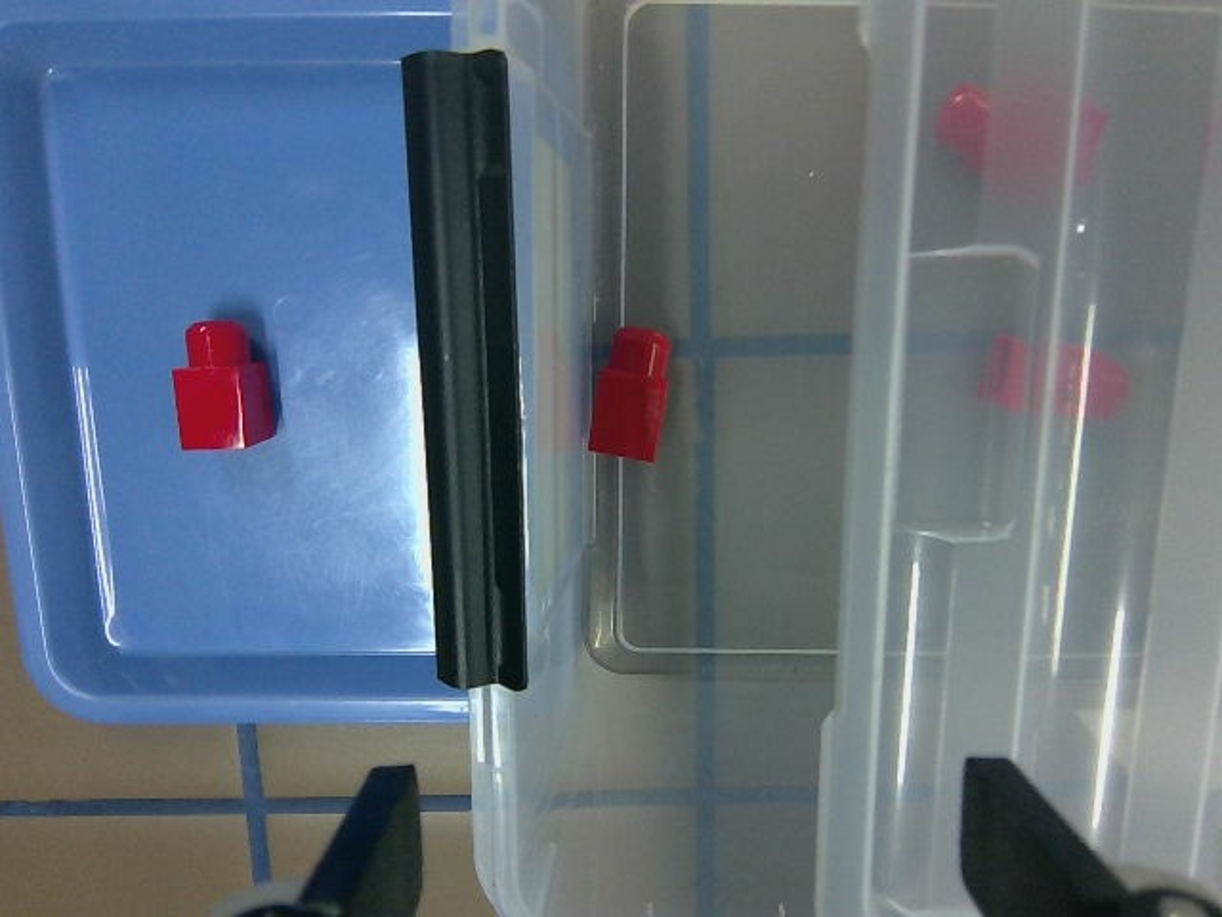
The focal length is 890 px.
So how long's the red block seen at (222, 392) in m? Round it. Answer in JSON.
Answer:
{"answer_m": 0.06}
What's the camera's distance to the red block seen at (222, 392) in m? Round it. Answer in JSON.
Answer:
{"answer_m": 0.39}
